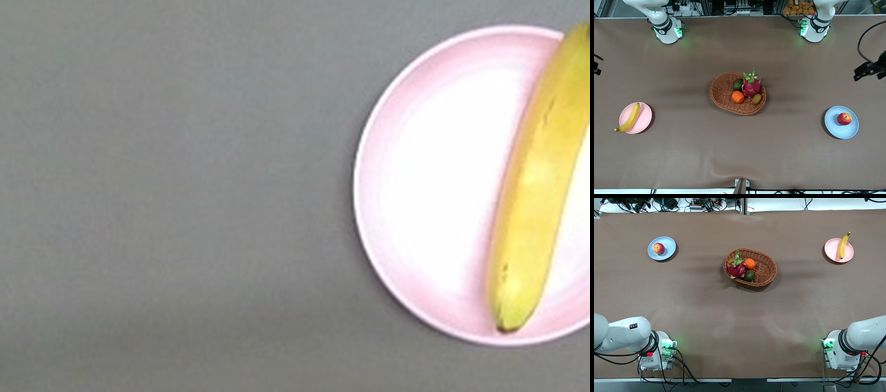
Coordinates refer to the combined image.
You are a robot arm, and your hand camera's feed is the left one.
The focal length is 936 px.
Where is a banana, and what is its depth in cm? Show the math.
Pixel: (550, 174)
Edges: (496, 322), (588, 23)
Size in the image = sqrt((588 - 496)**2 + (322 - 23)**2) = 313 px
Real size ~ 17.8 cm
Depth = focal length * real size / size in the image = 936 * 17.8 / 313 = 53.2 cm
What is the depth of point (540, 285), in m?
0.56
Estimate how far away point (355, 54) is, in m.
0.59
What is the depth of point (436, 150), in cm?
58.8
